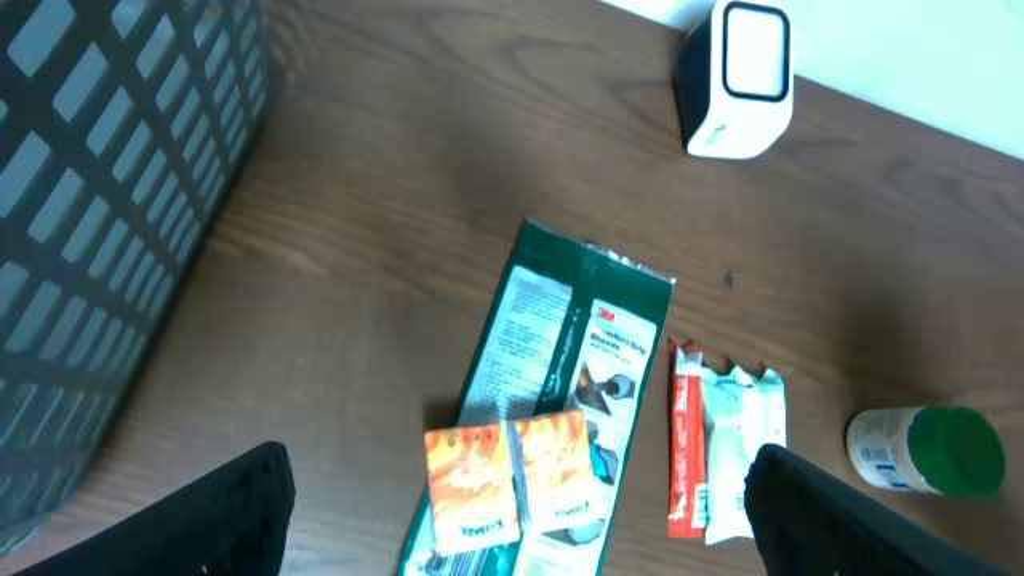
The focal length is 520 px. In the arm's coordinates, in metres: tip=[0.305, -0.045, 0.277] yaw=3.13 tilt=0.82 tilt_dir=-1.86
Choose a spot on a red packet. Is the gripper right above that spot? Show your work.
Red packet: pixel (688, 504)
Going straight down, the gripper lands at: (395, 463)
Error right in the picture ≈ 0.220 m
Error up in the picture ≈ -0.027 m
Picture right, in the arm's axes = (cos(yaw), sin(yaw)) = (cos(3.13), sin(3.13)) = (-1.000, 0.012)
Picture up, in the arm's axes = (-sin(yaw), cos(yaw)) = (-0.012, -1.000)
Move = error right × picture right + error up × picture up = 0.220 × (-1.000, 0.012) + (-0.027) × (-0.012, -1.000) = (-0.220, 0.030) m
Target = tip + move = (0.305, -0.045) + (-0.220, 0.030) = (0.085, -0.015) m
Length of the move = √((-0.220)² + 0.030²) = 0.222 m
Lined up (within 0.02 m)? 0.222 ≥ 0.02, so no
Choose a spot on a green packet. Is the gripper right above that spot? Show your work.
Green packet: pixel (564, 357)
Going straight down, the gripper lands at: (395, 463)
Error right in the picture ≈ 0.120 m
Error up in the picture ≈ 0.080 m
Picture right, in the arm's axes = (cos(yaw), sin(yaw)) = (cos(3.13), sin(3.13)) = (-1.000, 0.012)
Picture up, in the arm's axes = (-sin(yaw), cos(yaw)) = (-0.012, -1.000)
Move = error right × picture right + error up × picture up = 0.120 × (-1.000, 0.012) + 0.080 × (-0.012, -1.000) = (-0.121, -0.079) m
Target = tip + move = (0.305, -0.045) + (-0.121, -0.079) = (0.184, -0.124) m
Length of the move = √((-0.121)² + (-0.079)²) = 0.145 m
Lined up (within 0.02 m)? 0.145 ≥ 0.02, so no
